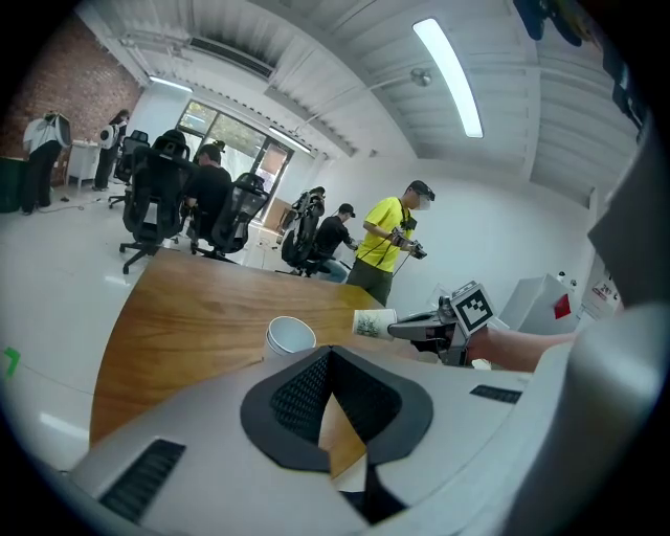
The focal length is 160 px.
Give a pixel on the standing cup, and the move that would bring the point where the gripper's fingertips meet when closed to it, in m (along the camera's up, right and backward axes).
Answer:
(289, 336), offset (-0.074, -0.080, -0.145)

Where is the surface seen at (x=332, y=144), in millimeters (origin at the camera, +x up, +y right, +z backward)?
(2809, 33, -3218)

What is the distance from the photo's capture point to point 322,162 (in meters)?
4.539

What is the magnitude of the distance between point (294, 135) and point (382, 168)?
9.392 feet

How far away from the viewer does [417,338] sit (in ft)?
0.814

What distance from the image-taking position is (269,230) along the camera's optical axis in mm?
4479

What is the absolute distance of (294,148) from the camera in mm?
4165

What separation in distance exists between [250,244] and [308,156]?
11.626 ft

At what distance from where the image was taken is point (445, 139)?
165.4cm

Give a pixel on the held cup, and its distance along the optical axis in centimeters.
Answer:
[373,322], 30.4 centimeters

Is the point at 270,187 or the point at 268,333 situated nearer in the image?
the point at 268,333

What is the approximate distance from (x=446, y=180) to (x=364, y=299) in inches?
92.48

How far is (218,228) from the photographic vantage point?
124.2 centimetres

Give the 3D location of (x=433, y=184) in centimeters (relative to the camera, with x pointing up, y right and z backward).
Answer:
(120.5, 157.2, -201.3)

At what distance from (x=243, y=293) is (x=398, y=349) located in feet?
1.749

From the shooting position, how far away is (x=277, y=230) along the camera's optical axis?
16.164 feet

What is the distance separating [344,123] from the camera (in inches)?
98.24

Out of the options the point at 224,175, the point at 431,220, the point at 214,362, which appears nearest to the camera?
the point at 214,362

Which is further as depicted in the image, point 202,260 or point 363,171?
point 363,171
